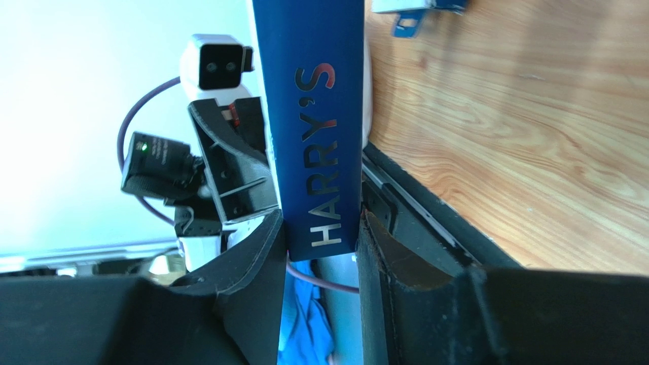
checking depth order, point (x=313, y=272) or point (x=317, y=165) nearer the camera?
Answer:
Closer: point (x=317, y=165)
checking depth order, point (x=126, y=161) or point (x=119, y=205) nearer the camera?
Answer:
Closer: point (x=126, y=161)
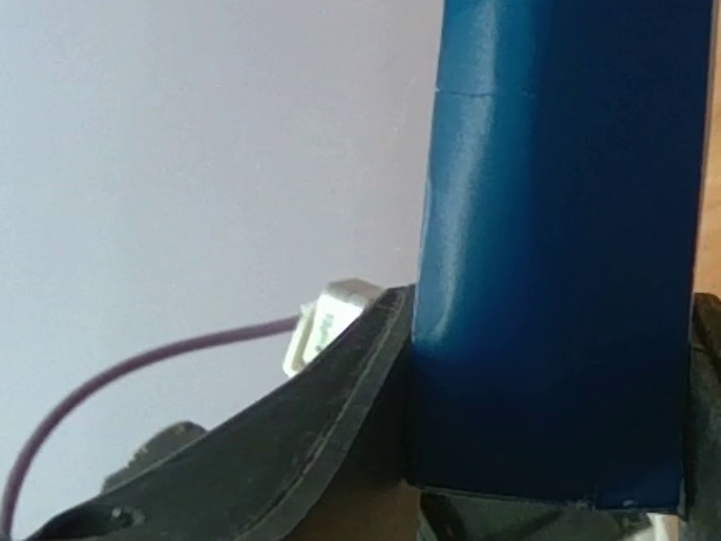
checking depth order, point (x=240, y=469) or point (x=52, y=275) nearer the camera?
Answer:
Closer: point (x=240, y=469)
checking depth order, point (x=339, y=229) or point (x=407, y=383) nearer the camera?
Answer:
Closer: point (x=407, y=383)
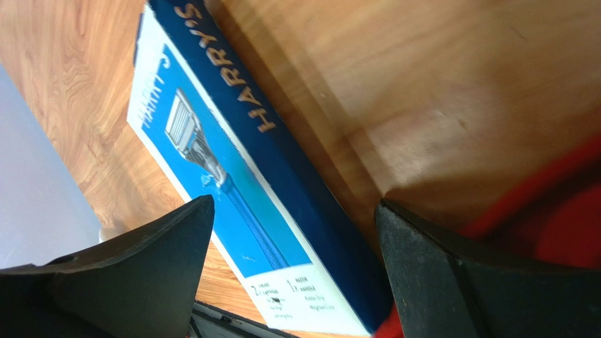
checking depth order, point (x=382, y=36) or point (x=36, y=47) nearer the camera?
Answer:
Closer: point (x=382, y=36)
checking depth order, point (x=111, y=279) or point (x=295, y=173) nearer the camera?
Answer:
Closer: point (x=111, y=279)
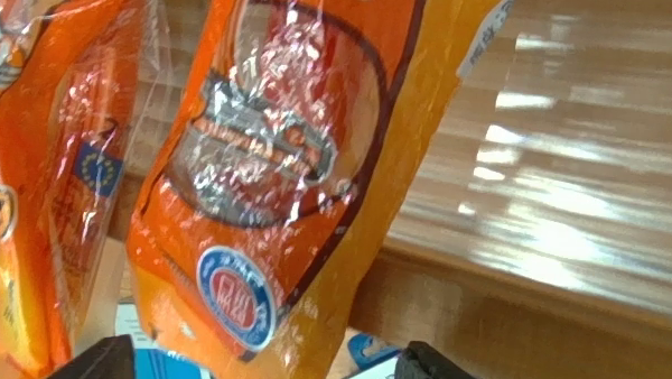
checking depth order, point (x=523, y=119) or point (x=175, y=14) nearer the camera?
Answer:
Closer: point (x=523, y=119)
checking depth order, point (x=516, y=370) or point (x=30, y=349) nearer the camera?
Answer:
Closer: point (x=516, y=370)
